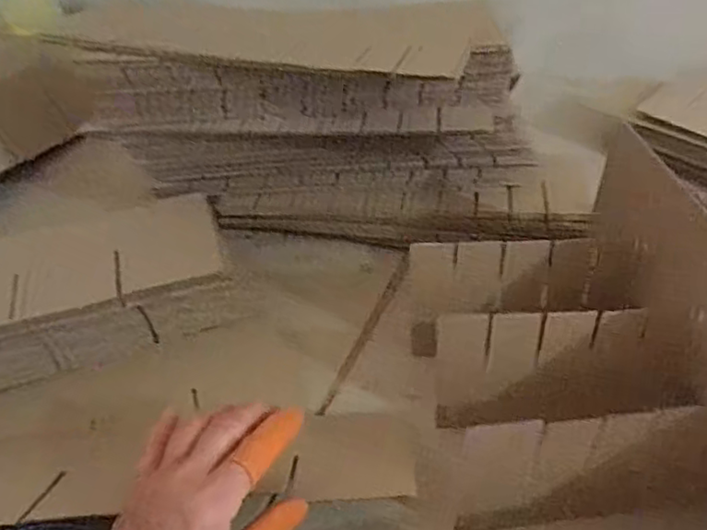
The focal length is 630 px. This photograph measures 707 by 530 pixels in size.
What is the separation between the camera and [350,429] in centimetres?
49.4

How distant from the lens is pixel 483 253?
0.474 m

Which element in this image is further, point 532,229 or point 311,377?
point 532,229

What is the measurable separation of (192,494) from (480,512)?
19.8cm

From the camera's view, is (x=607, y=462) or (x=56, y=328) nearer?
(x=607, y=462)

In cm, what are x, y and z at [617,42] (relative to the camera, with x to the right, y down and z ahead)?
(42.0, -35.5, 97.5)

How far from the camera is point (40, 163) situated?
759mm

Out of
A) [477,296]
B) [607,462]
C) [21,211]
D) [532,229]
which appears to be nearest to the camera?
[607,462]

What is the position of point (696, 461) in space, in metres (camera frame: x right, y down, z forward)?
(0.233, 0.134, 0.405)

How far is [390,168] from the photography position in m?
0.618

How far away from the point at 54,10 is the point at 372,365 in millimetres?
1036

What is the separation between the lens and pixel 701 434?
1.318 ft

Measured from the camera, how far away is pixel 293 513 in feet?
1.196

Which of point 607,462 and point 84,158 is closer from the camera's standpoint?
point 607,462

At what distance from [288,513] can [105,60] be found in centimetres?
41.1

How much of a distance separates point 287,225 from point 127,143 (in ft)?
0.533

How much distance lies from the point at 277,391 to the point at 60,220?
0.405m

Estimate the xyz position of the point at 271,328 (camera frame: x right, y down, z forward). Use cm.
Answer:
(-7.4, 5.9, 58.9)

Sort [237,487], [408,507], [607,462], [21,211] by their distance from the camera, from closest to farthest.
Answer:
[237,487] → [607,462] → [408,507] → [21,211]

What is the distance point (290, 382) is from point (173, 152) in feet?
0.823

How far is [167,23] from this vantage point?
4.786ft

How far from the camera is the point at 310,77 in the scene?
56.0cm

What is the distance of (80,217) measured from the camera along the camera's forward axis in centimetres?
79.2
